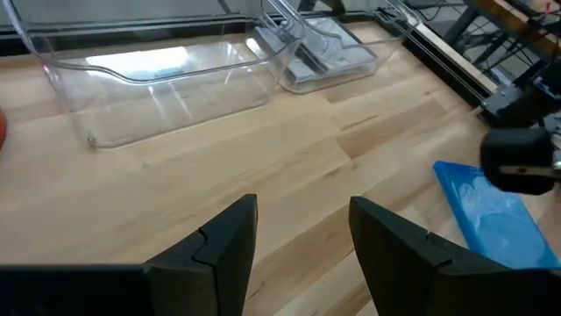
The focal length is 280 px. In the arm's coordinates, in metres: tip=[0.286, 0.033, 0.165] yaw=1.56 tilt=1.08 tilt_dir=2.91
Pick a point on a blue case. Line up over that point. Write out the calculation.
Blue case: at (503, 236)
Going straight down, the gripper lands at: (218, 305)
Gap right in the picture: about 0.361 m
Gap up in the picture: about 0.104 m
Picture right, in the arm's axes = (cos(yaw), sin(yaw)) = (cos(1.56), sin(1.56)) = (0.011, 1.000)
Picture up, in the arm's axes = (-sin(yaw), cos(yaw)) = (-1.000, 0.011)
Move = gap right * picture right + gap up * picture up = 0.361 * (0.011, 1.000) + 0.104 * (-1.000, 0.011) = (-0.100, 0.362) m
Target = tip + move = (0.286, 0.033) + (-0.100, 0.362) = (0.186, 0.395) m
Distance to move = sqrt((-0.100)^2 + 0.362^2) = 0.376 m
Already lined up (within 0.02 m)? 0.376 >= 0.02, so no
